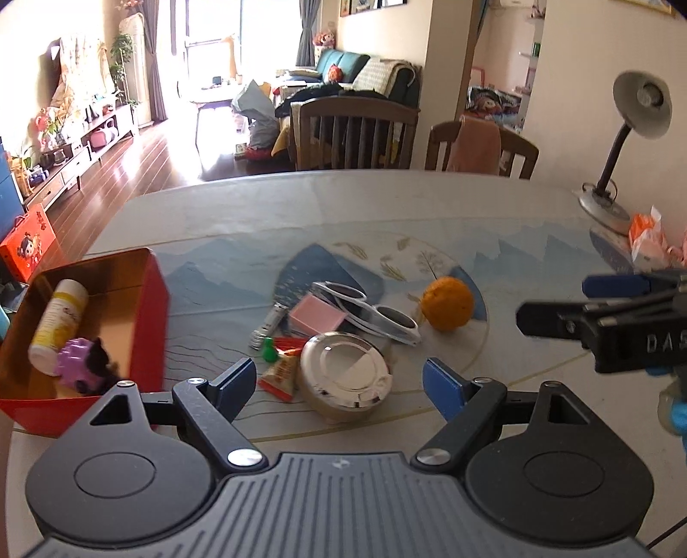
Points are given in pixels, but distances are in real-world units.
distance from point (263, 292) to point (177, 179): 2.45 m.
viewer distance to point (111, 312): 0.31 m.
viewer distance to point (211, 94): 2.69 m.
farther from lens, point (365, 442) or point (213, 186): Point (213, 186).
point (389, 47) → point (111, 312) length: 2.77 m.
3D distance between point (213, 186) and point (365, 442): 0.50 m.
